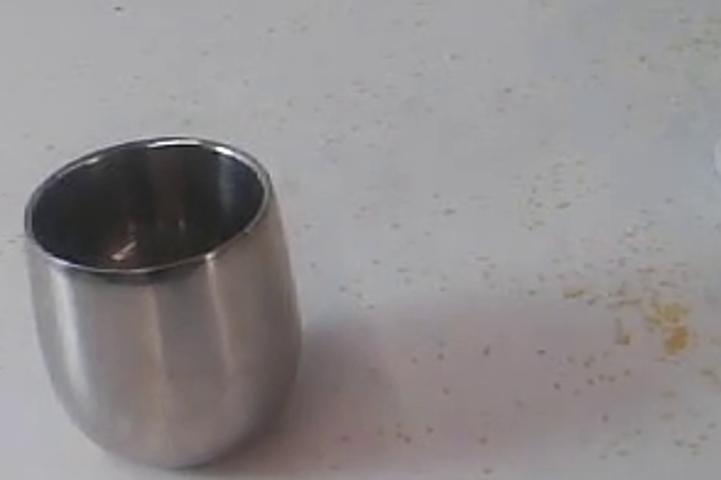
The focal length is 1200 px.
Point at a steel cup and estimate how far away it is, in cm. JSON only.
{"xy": [163, 297], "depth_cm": 30.4}
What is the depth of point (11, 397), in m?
0.39
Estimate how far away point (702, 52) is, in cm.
50.7
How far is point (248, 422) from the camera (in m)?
0.34
